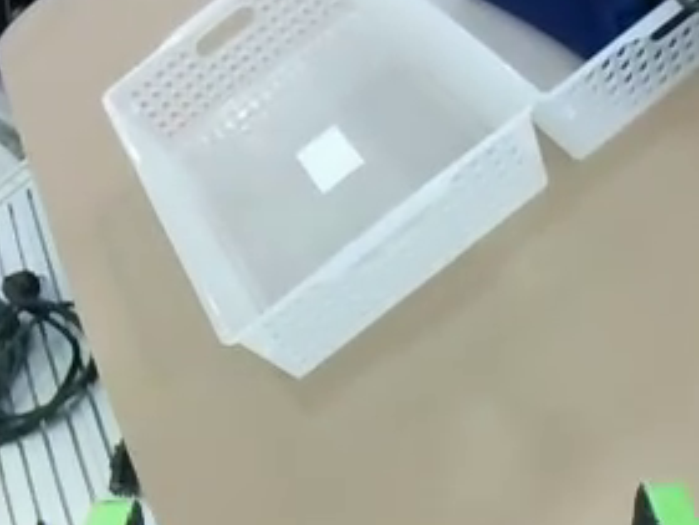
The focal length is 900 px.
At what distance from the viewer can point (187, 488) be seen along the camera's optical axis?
0.532 metres

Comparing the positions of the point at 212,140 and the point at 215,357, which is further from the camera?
the point at 212,140

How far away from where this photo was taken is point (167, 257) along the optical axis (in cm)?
65.2

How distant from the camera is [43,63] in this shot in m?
0.904

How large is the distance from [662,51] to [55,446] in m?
0.619

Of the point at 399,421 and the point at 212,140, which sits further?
the point at 212,140

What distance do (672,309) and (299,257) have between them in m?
0.245

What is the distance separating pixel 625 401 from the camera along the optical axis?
0.439 meters

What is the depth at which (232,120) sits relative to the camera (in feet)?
2.294

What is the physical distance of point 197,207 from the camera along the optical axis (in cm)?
64.7

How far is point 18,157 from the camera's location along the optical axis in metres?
2.310

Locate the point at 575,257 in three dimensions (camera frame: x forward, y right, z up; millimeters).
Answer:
(497, 127, 3)

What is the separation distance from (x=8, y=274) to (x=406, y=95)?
1.824 ft

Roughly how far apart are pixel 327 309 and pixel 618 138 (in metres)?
0.203

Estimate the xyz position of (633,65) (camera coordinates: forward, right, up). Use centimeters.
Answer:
(48.4, 15.9, 11.1)

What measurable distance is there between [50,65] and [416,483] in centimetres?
63.1

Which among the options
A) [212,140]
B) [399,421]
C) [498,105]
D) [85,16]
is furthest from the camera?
[85,16]

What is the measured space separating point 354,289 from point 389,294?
2.9 cm

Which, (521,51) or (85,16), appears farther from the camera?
(85,16)

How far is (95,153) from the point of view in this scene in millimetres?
766

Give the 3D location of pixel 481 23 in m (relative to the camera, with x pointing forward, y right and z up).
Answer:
(0.632, 0.094, 0.172)

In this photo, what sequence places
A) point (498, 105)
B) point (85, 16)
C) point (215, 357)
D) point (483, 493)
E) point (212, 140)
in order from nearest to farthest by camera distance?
point (483, 493) → point (498, 105) → point (215, 357) → point (212, 140) → point (85, 16)

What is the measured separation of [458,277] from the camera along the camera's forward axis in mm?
525
